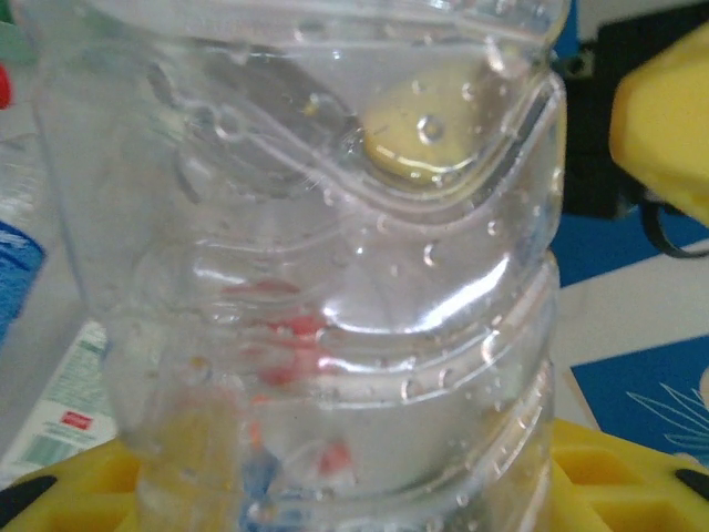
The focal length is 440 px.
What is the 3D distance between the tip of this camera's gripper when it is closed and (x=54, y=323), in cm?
26.5

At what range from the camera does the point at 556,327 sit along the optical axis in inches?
26.94

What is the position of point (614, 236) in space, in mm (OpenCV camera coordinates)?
(359, -40, 599)

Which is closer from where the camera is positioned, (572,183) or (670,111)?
(670,111)

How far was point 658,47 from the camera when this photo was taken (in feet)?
0.455

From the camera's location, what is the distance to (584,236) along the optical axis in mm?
624

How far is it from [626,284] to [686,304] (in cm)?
7.1

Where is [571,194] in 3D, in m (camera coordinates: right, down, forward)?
(0.090, -0.029, 0.180)

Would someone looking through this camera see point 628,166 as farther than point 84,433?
No

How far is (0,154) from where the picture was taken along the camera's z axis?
0.289m

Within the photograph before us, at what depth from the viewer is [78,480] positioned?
2.48 inches

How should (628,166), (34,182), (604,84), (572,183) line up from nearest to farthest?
(628,166) → (604,84) → (572,183) → (34,182)

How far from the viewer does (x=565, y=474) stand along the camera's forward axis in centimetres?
6.2

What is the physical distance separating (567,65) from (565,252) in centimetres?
53.4

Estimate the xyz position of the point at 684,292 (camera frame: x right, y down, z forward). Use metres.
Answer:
(0.425, 0.034, 0.557)

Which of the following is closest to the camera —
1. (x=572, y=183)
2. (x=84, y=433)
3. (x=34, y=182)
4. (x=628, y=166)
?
(x=628, y=166)

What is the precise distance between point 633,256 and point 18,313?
665mm

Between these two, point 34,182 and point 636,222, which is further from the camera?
point 636,222

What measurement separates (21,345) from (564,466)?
0.301 m

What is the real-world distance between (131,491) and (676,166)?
103 mm

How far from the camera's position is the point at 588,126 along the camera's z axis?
0.165 meters

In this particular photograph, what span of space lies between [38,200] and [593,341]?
0.694 metres

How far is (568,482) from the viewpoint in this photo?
0.061 metres

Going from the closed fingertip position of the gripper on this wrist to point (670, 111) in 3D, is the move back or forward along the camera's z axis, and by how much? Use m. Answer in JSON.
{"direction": "back", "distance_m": 0.018}

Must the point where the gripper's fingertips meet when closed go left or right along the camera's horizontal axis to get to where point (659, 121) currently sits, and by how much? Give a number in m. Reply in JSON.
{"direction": "right", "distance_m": 0.052}

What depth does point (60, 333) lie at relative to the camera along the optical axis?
27.6cm

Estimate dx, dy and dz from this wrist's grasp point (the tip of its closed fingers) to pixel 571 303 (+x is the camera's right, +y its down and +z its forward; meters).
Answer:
(0.328, 0.023, 0.567)
